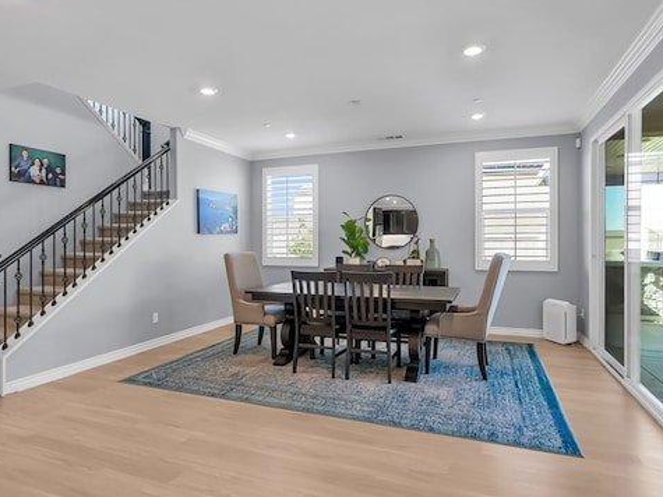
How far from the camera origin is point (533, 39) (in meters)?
3.03

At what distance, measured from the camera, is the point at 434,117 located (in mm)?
5008

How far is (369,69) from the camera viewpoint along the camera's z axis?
11.6 ft

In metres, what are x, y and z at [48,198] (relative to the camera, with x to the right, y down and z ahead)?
(-3.26, -0.57, 4.94)

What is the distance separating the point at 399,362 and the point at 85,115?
4.79 meters

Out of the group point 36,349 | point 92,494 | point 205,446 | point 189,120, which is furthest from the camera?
point 189,120

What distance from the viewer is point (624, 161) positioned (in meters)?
3.67

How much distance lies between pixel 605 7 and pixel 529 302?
12.3ft

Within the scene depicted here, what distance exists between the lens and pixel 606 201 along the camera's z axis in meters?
4.35

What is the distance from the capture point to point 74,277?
14.2 feet

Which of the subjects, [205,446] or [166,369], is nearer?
[205,446]

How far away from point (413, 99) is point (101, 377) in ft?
13.1

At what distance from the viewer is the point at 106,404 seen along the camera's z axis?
10.8 ft

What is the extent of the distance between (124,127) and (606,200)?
20.4ft

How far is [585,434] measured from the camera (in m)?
2.77

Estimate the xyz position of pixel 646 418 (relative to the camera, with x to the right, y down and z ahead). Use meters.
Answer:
(2.17, 1.16, 3.02)

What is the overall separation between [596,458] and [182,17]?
3589 mm

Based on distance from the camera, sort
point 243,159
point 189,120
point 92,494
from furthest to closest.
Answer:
point 243,159
point 189,120
point 92,494

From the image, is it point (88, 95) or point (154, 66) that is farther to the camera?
point (88, 95)

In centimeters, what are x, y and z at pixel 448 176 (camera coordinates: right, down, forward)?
(160, -99, 588)

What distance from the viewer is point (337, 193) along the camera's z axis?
647 centimetres

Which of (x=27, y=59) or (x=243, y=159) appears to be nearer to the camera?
(x=27, y=59)

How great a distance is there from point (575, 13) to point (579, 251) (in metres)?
3.37
